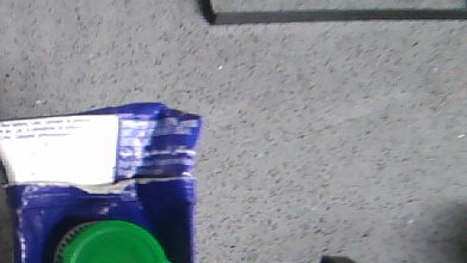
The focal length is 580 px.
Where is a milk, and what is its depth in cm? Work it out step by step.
Position in the image: (104, 239)
Endpoints: (13, 248), (194, 234)
Span in pixels = √((194 - 13)² + (248 - 234)²) = 182 px
Actual span ≈ 5.4 cm
Distance = focal length · actual span / span in pixels = 580 · 5.4 / 182 = 17.2 cm
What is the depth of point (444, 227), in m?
0.405
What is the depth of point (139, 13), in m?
0.438
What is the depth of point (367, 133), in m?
0.425
